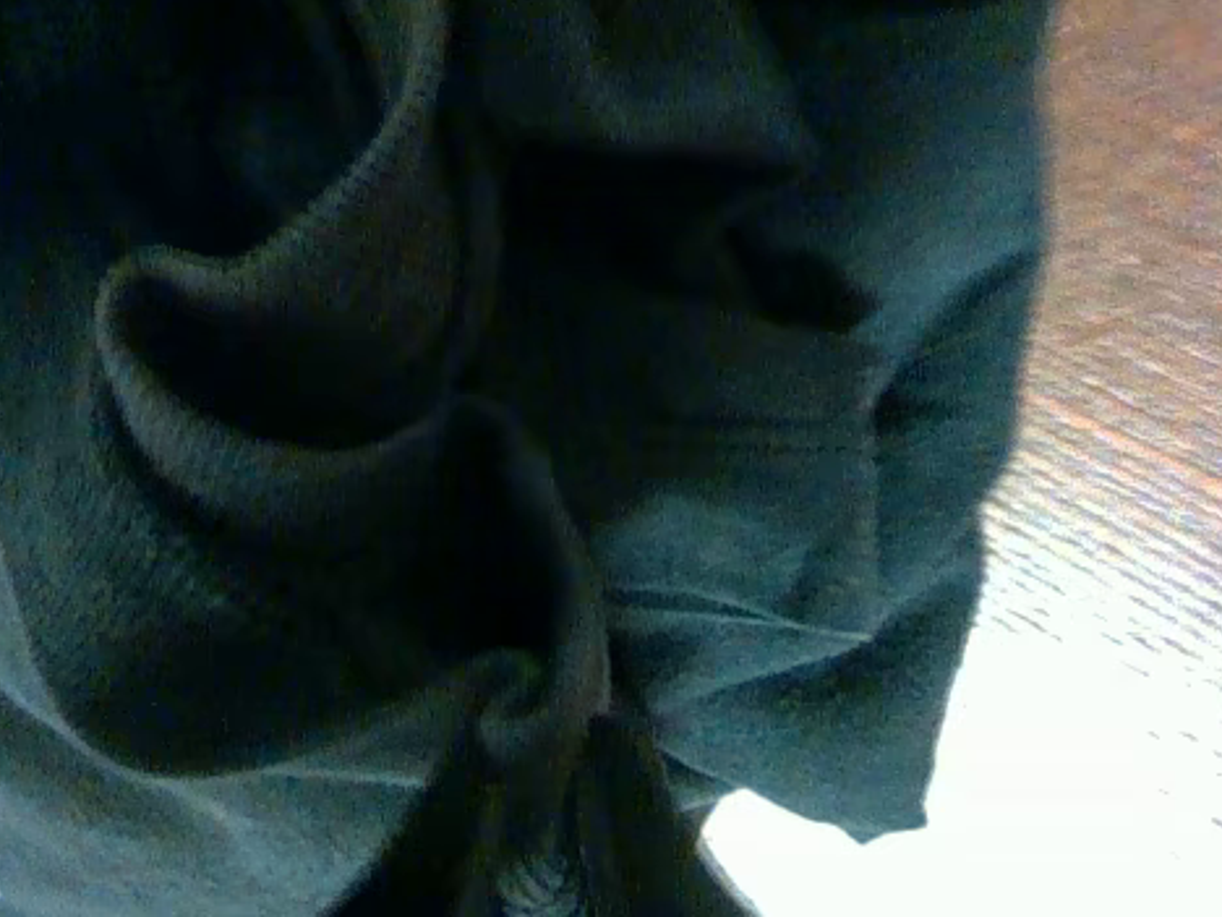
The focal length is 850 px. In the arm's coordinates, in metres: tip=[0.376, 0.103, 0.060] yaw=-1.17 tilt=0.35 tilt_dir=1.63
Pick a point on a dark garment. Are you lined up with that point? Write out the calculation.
Dark garment: at (567, 189)
Going straight down, the gripper lands at: (633, 579)
Offset right in the image ≈ -0.015 m
Offset up in the image ≈ 0.060 m
Image right, in the arm's axes = (cos(yaw), sin(yaw)) = (cos(-1.17), sin(-1.17)) = (0.390, -0.921)
Image up, in the arm's axes = (-sin(yaw), cos(yaw)) = (0.921, 0.390)
Move = offset right × image right + offset up × image up = -0.015 × (0.390, -0.921) + 0.060 × (0.921, 0.390) = (0.049, 0.037) m
New position = tip + move = (0.376, 0.103) + (0.049, 0.037) = (0.425, 0.140) m
Distance to move = √(0.049² + 0.037²) = 0.061 m
Lined up (within 0.02 m)? 0.061 ≥ 0.02, so no
